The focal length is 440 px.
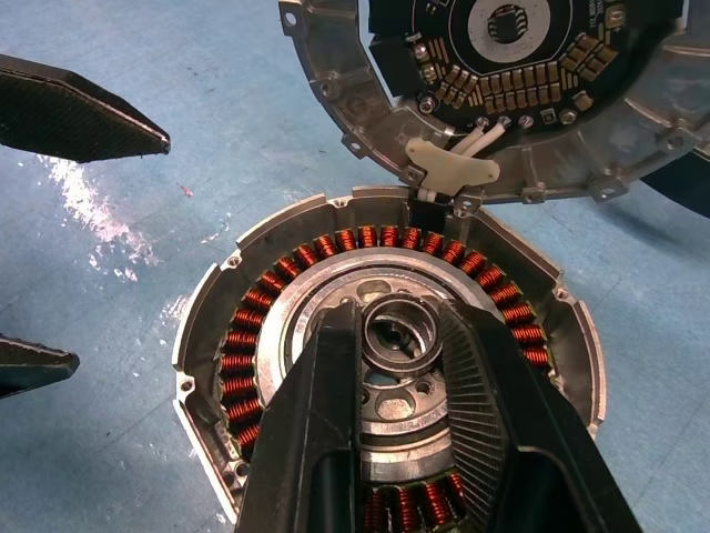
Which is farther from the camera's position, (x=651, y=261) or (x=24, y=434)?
(x=651, y=261)

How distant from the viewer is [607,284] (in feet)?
0.50

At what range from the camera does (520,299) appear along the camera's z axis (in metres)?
0.12

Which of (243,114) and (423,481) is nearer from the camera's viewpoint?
(423,481)

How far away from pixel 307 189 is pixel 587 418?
0.12 m

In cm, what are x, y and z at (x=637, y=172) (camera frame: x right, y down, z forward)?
(6.4, -2.1, 9.8)

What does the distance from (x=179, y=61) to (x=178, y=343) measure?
0.19 m

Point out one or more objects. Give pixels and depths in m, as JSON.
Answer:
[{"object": "open motor housing", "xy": [388, 389], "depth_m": 0.097}]

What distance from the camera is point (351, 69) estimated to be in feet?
0.34

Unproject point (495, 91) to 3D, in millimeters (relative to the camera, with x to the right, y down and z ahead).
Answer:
(33, -40, 100)

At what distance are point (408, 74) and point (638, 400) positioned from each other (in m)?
0.11

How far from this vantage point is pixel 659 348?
138 millimetres

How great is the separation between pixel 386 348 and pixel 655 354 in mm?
93

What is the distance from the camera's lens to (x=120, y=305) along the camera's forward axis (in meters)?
0.15

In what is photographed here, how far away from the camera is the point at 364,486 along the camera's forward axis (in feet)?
0.29

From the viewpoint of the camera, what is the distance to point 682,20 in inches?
3.06

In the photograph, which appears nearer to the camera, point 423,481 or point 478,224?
point 423,481

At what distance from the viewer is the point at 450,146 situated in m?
0.11
